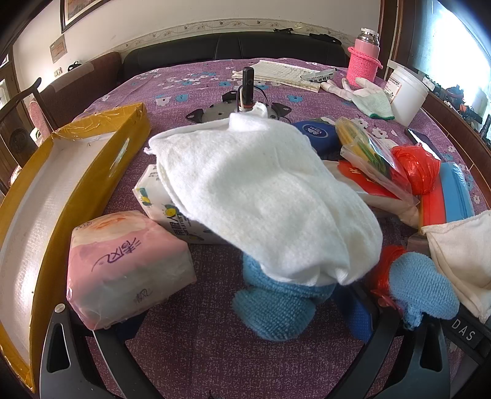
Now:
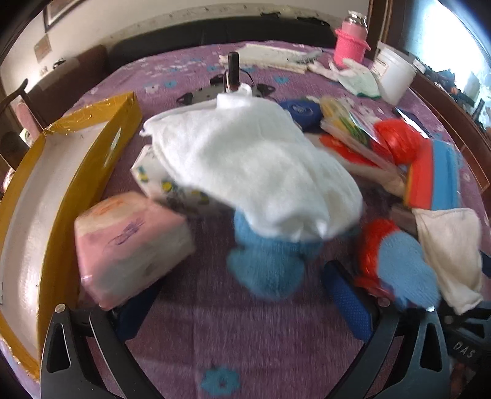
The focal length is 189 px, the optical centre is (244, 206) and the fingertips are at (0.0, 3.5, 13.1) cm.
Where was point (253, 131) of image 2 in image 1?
[270, 159]
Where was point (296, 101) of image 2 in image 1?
[310, 122]
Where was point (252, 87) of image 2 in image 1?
[267, 106]
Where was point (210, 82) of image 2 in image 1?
[223, 98]
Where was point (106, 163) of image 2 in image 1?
[111, 175]
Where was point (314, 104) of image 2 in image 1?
[329, 126]
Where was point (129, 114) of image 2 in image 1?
[137, 126]
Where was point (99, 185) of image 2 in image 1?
[102, 198]
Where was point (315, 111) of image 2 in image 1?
[329, 133]
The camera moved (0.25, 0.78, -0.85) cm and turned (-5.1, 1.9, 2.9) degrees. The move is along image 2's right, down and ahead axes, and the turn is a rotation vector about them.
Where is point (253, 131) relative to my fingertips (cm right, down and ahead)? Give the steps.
Same point in image 1: (270, 159)
Lens distortion: too large to triangulate
Depth by eye ≈ 7.5 cm
Right of the camera = (x − centre x) × depth / focal length = (253 − 244) × 7.5 / 189 = 0.4 cm
Down from the camera = (y − centre y) × depth / focal length = (131 − 206) × 7.5 / 189 = -3.0 cm
Offset = (right, down, depth) − fingertips = (0.4, -3.0, 7.5) − (0.0, 3.5, 13.1) = (0.4, -6.5, -5.6) cm
Would closing now pinch that exact spot? no
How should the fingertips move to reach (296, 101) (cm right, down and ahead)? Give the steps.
Same point in image 1: (310, 122)
Lens distortion: too large to triangulate
Depth by eye ≈ 17.7 cm
Right of the camera ≈ 5.6 cm
Down from the camera ≈ -11.4 cm
Offset = (right, down, depth) − fingertips = (5.6, -11.4, 17.7) − (0.0, 3.5, 13.1) = (5.6, -14.9, 4.6) cm
Would closing now pinch that exact spot? no
